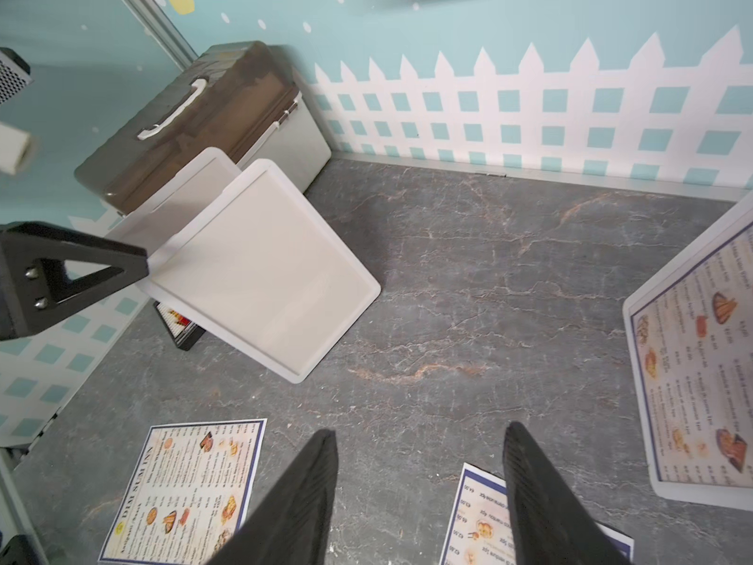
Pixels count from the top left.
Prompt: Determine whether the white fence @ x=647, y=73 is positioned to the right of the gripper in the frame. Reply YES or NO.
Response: YES

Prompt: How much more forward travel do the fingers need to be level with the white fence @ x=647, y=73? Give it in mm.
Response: approx. 347 millimetres

